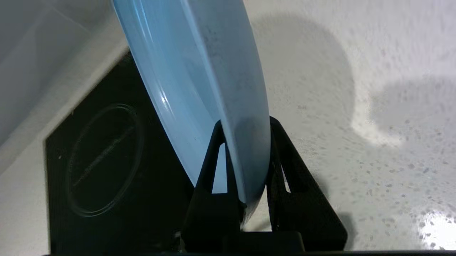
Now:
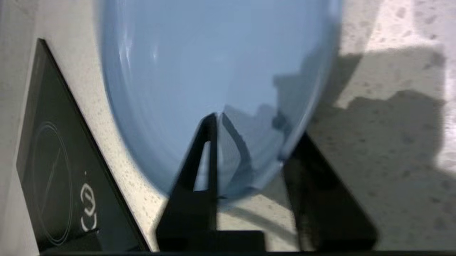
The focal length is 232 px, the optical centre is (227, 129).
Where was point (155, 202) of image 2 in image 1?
hidden
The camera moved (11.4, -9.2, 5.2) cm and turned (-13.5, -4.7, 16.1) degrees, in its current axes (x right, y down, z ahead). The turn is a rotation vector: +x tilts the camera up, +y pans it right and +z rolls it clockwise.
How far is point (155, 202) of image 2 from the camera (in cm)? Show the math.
Match in image 1: hidden, so can't triangulate
Depth by eye ≈ 21.1 cm
